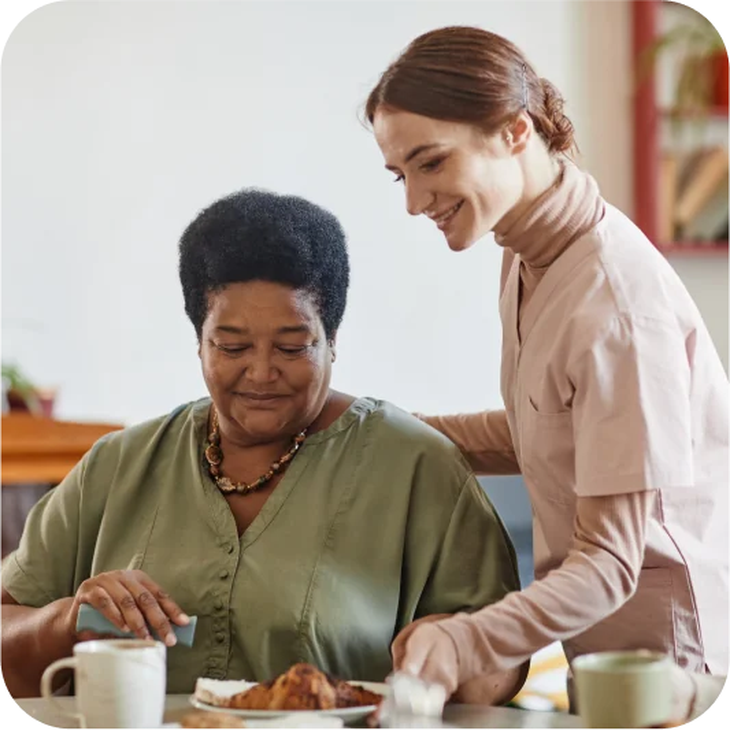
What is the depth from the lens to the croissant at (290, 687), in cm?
192.6
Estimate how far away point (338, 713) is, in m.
1.905
